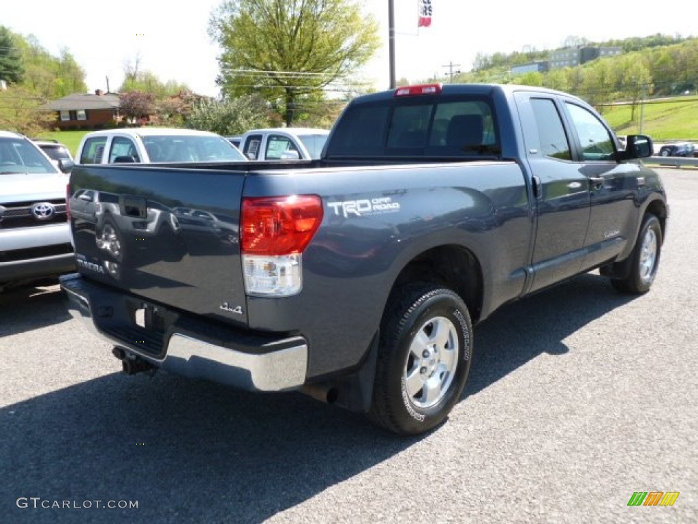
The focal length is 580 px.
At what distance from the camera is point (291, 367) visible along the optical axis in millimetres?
2500

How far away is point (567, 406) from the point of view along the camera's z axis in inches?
139

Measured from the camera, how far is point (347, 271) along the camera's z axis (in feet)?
8.52

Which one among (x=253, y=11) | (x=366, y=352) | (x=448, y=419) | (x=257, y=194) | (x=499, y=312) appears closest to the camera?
(x=257, y=194)

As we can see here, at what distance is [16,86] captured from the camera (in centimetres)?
5822

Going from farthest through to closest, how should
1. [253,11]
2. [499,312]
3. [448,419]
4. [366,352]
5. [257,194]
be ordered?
[253,11] → [499,312] → [448,419] → [366,352] → [257,194]

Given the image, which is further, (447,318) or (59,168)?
(59,168)

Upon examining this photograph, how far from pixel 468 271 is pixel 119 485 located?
87.5 inches

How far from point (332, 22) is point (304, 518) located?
43.7m

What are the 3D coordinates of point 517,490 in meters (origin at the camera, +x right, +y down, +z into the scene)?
(0.79, 1.06, 2.71)

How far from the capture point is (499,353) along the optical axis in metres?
4.43

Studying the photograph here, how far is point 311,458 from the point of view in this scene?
9.94 feet

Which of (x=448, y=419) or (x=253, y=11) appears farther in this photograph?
(x=253, y=11)

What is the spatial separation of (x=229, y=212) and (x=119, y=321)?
1164 millimetres

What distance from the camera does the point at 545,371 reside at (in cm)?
407

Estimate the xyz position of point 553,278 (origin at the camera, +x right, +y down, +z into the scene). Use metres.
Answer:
(1.51, 0.12, 4.29)

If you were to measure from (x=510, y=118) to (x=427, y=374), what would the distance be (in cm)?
183

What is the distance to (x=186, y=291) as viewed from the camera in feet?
8.96

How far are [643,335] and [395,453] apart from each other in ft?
9.08

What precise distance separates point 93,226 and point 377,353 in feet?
5.67

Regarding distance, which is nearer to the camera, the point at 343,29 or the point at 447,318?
the point at 447,318

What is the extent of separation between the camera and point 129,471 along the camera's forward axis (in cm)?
290

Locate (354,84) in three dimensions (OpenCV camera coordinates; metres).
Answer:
(0.39, -13.40, 43.88)
